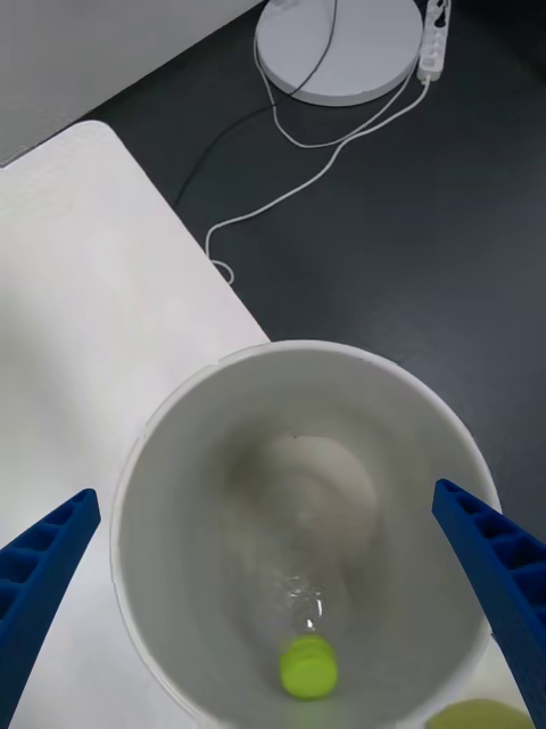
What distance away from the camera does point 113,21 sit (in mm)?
1392

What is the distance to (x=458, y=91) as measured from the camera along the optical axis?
4.868ft

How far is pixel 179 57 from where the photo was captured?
1.636 meters

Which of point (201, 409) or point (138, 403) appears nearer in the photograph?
point (201, 409)

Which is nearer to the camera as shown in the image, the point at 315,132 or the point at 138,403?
the point at 138,403

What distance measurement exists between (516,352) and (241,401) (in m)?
1.139

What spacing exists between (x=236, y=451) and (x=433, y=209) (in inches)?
48.71

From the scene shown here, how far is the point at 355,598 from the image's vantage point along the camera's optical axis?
0.355 m

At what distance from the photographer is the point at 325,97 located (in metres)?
1.480

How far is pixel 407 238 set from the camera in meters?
1.344

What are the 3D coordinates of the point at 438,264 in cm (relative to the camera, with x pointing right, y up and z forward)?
(50.1, 30.5, 131.2)

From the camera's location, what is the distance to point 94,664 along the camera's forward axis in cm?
43.3

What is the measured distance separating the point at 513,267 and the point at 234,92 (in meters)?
1.109

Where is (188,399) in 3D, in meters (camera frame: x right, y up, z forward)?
(-0.047, -0.018, 0.266)

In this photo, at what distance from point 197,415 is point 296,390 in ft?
0.252

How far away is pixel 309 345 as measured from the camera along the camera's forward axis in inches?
10.33

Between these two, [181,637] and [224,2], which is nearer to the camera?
[181,637]

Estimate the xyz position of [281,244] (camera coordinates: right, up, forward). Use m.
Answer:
(0.041, 0.381, 1.375)

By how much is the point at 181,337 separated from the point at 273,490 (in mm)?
204

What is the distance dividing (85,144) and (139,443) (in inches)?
20.71

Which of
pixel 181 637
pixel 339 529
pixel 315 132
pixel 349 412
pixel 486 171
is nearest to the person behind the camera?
pixel 181 637

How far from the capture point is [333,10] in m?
1.567

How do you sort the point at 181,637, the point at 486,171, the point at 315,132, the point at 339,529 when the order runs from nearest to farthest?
the point at 181,637 → the point at 339,529 → the point at 486,171 → the point at 315,132
